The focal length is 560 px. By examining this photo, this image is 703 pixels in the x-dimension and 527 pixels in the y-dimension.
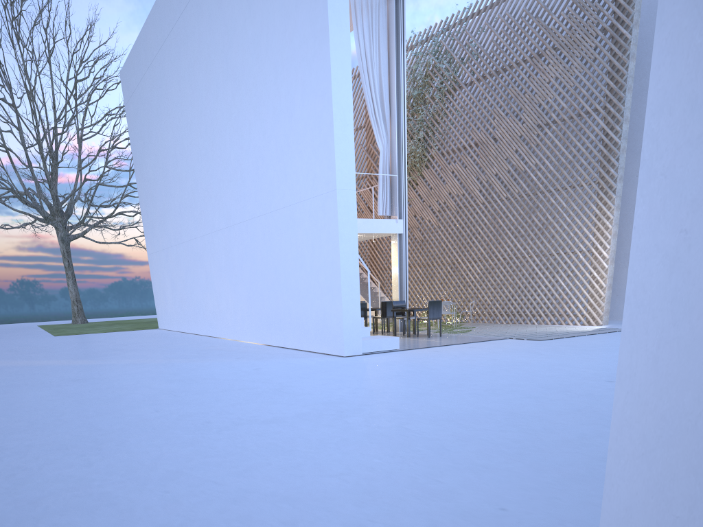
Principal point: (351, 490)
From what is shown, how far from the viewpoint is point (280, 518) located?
1.58m

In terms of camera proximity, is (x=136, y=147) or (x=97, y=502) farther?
(x=136, y=147)

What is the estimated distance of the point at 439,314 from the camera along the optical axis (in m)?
6.63

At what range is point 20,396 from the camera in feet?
12.8

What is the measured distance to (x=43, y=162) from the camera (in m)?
13.4

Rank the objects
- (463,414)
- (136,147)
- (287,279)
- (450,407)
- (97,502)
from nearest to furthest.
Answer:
(97,502) → (463,414) → (450,407) → (287,279) → (136,147)

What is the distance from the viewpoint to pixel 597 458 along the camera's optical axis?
1.98 metres

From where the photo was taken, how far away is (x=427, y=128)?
8693 millimetres

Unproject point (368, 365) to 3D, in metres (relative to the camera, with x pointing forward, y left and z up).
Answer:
(4.62, -0.14, 1.02)

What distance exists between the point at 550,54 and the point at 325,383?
617 centimetres

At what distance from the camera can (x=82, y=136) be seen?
1476 cm

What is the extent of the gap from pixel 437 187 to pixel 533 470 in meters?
8.38

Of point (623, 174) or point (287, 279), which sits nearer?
point (287, 279)

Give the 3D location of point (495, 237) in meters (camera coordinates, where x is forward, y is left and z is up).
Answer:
(9.73, -2.48, 4.36)

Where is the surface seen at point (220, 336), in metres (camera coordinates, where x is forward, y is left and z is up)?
(8.21, 1.91, 2.24)

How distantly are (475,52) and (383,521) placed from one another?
8.83 metres

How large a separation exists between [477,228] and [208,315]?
422cm

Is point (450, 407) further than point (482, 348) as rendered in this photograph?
No

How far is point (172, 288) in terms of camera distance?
32.5 feet

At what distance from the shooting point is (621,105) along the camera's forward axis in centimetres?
643

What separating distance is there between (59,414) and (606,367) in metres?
3.53

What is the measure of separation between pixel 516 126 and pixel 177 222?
5143 mm

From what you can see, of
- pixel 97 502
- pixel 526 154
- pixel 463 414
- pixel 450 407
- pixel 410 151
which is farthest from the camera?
pixel 410 151
